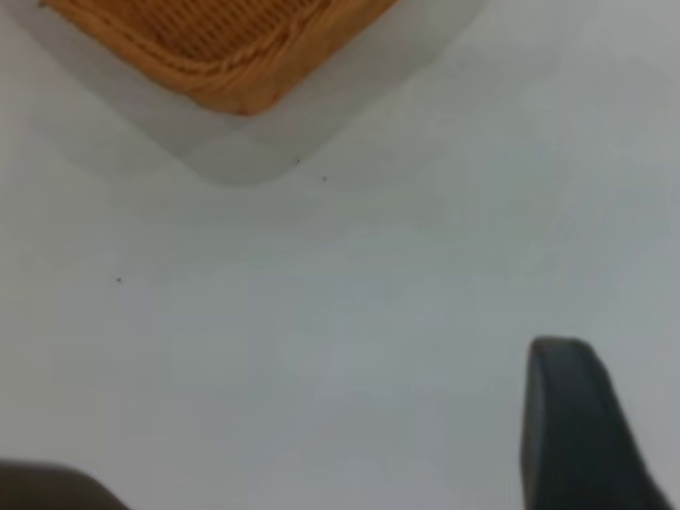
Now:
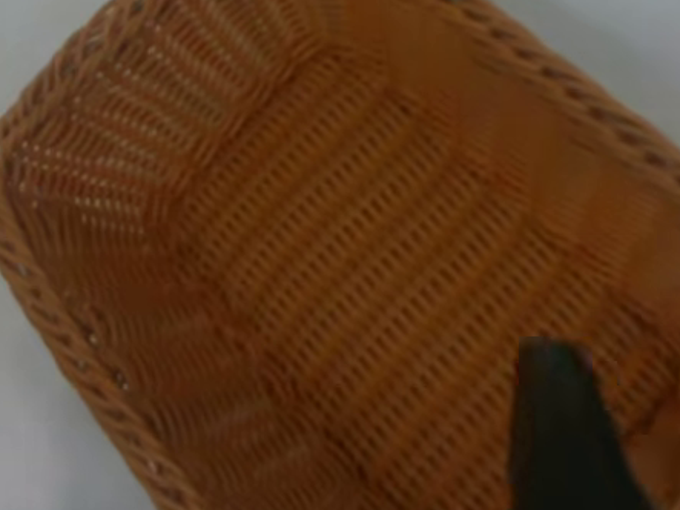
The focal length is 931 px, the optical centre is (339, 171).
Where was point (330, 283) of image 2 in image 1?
out of view
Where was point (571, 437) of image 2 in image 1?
on the gripper
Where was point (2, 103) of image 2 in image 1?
out of view
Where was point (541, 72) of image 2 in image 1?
out of view
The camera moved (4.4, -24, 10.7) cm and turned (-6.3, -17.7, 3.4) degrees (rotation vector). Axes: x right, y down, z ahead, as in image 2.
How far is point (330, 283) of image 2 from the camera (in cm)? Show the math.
In image 1: out of view, so can't triangulate
Estimated depth ≈ 40.7 cm
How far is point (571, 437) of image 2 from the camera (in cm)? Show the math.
In image 1: it moves with the camera, so can't triangulate
Estimated depth ≈ 9.7 cm
